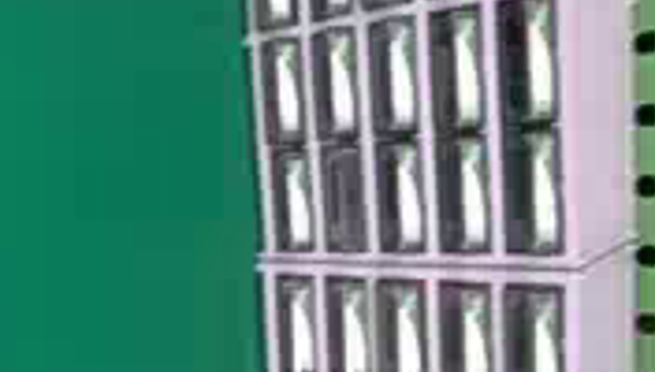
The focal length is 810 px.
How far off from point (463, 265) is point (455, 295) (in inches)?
0.82

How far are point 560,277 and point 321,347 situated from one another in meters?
0.168

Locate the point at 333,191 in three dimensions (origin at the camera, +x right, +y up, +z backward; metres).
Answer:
(0.002, -0.004, -0.576)

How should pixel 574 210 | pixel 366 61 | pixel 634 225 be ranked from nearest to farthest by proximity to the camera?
pixel 574 210 < pixel 366 61 < pixel 634 225

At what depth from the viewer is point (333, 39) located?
567mm

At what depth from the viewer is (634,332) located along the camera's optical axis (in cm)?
62.4

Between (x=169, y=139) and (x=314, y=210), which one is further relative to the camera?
(x=314, y=210)

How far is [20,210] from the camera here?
0.429 meters

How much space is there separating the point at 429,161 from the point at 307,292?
0.426 feet

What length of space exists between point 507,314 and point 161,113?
0.826 feet

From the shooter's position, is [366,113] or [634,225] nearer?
[366,113]

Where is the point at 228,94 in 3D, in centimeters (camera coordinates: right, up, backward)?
(-7.2, 6.6, -58.6)

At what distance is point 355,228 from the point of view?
57.1 centimetres

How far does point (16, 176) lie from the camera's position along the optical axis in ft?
1.408

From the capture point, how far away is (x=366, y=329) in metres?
0.565

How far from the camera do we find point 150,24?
52.6 cm

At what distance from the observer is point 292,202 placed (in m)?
0.591

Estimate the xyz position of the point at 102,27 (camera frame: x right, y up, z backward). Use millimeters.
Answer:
(-139, 99, -492)

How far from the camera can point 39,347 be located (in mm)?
433

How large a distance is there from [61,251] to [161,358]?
0.111 metres

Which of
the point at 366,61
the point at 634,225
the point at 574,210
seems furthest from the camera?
the point at 634,225

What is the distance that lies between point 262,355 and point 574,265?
23.0 centimetres
